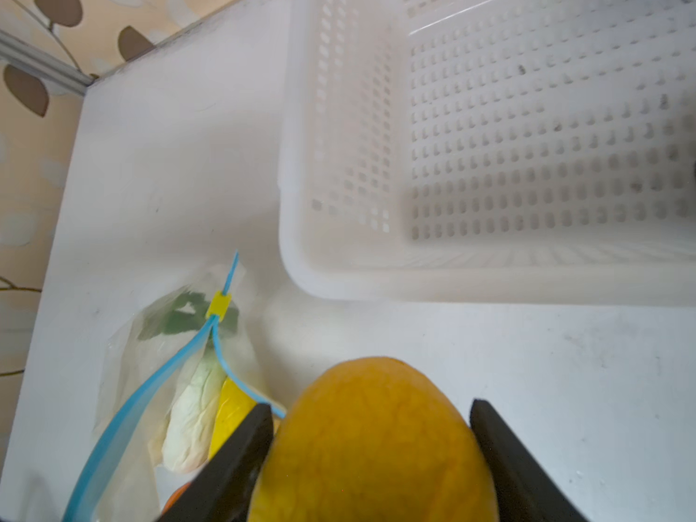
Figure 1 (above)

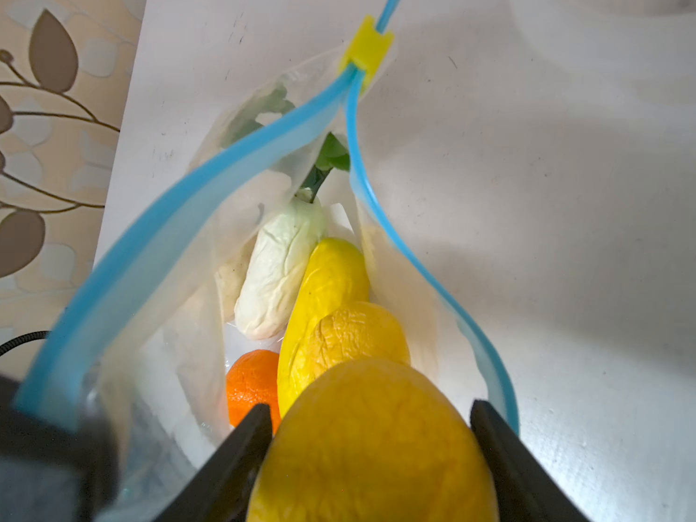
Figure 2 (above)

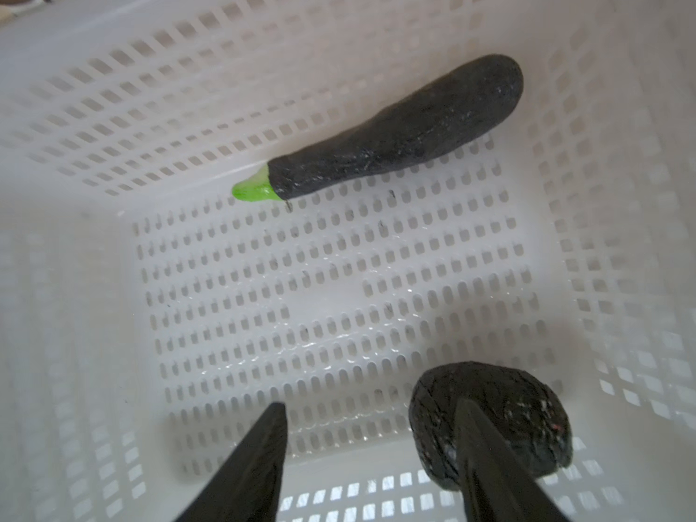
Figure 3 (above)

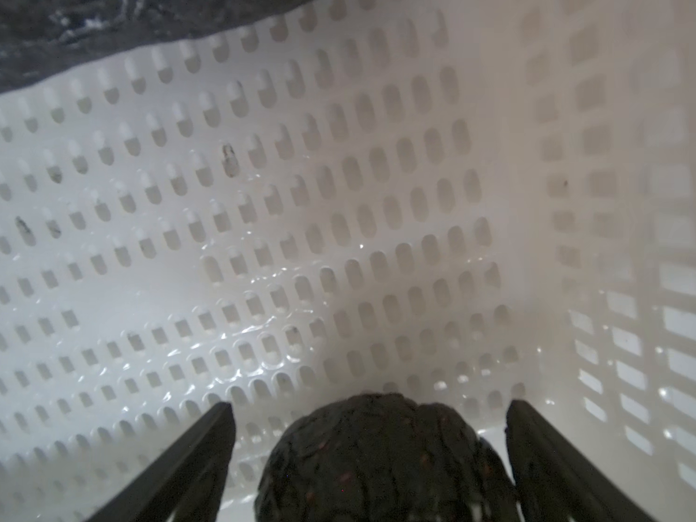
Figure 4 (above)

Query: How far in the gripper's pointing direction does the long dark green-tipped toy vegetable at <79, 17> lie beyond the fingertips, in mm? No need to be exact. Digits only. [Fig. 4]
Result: 25
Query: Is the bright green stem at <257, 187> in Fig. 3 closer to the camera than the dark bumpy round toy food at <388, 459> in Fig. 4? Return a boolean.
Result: false
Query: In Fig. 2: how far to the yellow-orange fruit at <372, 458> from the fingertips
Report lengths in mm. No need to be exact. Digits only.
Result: 27
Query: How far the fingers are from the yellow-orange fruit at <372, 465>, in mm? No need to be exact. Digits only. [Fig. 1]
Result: 28
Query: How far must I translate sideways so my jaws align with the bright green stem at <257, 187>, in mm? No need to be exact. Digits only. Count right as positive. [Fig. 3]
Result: -63
